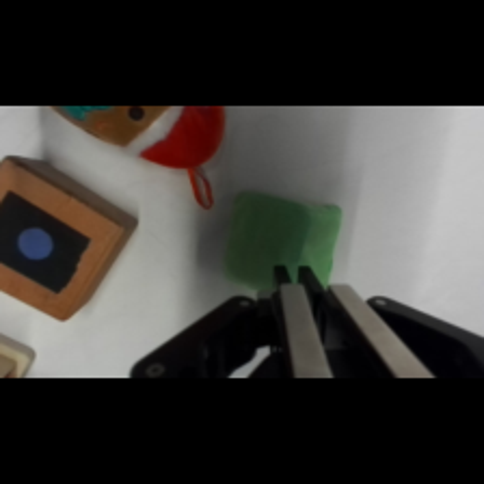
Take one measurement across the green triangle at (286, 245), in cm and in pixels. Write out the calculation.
True span ≈ 8.6 cm
Endpoints: (229, 235), (331, 254)
Span in the image = √((331 − 229)² + (254 − 235)²) = 104 px
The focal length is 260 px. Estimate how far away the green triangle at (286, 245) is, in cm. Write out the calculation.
Distance from the camera = focal length × true span / span in the image = 260 × 8.6 / 104 = 21.5 cm
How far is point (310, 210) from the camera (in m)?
0.198
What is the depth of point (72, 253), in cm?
18.5
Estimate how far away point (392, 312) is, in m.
0.102
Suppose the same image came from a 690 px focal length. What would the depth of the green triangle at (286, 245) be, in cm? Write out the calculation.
Distance from the camera = focal length × true span / span in the image = 690 × 8.6 / 104 = 57.1 cm
